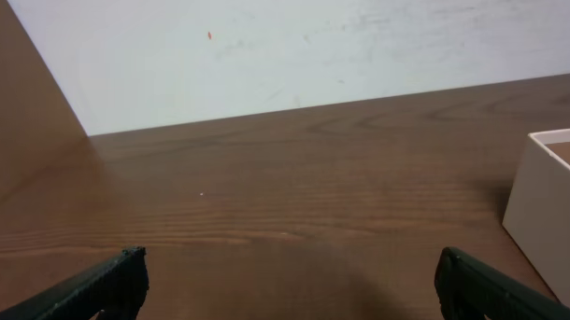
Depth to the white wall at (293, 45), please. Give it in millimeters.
It's about 548 millimeters away.

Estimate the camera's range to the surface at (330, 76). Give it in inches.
The depth is 22.6 inches.

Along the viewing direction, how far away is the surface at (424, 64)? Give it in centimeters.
That's 54.7 centimeters.

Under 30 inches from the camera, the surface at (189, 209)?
yes

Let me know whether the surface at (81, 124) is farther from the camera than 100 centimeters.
no

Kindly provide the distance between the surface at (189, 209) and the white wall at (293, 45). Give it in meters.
~0.342 meters

